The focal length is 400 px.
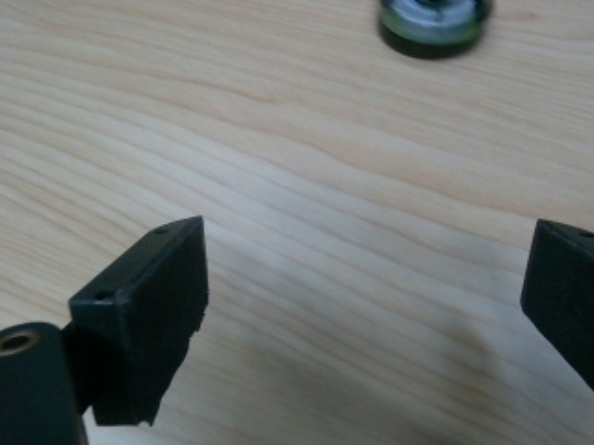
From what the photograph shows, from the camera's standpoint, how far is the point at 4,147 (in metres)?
0.163

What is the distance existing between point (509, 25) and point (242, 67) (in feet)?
0.402

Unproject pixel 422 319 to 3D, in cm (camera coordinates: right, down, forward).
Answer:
(3.7, 2.8, 11.5)

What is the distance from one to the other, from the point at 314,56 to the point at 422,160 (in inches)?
2.77

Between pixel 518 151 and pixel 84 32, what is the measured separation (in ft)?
0.657

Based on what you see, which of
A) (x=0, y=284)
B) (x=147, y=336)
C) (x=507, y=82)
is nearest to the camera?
(x=147, y=336)

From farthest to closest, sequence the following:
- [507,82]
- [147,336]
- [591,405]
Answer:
[507,82]
[591,405]
[147,336]

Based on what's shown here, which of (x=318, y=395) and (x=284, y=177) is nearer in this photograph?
(x=318, y=395)

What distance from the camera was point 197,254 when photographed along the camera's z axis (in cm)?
9.1

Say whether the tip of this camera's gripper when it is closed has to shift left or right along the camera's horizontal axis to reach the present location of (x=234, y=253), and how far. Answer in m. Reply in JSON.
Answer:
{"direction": "left", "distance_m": 0.036}

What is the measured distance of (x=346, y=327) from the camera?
11.6 centimetres

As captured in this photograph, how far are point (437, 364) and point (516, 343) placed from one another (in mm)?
24

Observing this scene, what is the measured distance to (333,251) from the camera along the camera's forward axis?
0.129 meters

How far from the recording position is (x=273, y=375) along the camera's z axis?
4.39 inches

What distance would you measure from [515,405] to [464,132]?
94 mm

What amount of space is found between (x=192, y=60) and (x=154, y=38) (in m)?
0.026

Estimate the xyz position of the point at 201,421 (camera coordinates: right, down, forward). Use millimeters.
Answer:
(-25, 53, 108)

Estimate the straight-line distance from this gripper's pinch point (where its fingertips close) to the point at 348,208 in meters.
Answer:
0.027

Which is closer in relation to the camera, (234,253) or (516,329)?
(516,329)

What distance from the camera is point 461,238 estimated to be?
0.415 feet

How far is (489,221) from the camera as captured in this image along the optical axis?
0.422 ft

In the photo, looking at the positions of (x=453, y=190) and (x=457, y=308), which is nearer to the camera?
(x=457, y=308)

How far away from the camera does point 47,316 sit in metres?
0.127

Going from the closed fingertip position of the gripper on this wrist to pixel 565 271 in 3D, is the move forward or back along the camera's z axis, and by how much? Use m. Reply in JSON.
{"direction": "back", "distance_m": 0.033}

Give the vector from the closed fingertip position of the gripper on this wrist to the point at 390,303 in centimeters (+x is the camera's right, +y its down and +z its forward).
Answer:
(1.1, 1.8, 0.7)

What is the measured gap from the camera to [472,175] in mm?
138

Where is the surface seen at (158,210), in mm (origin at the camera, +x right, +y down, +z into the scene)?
(-47, -4, 142)
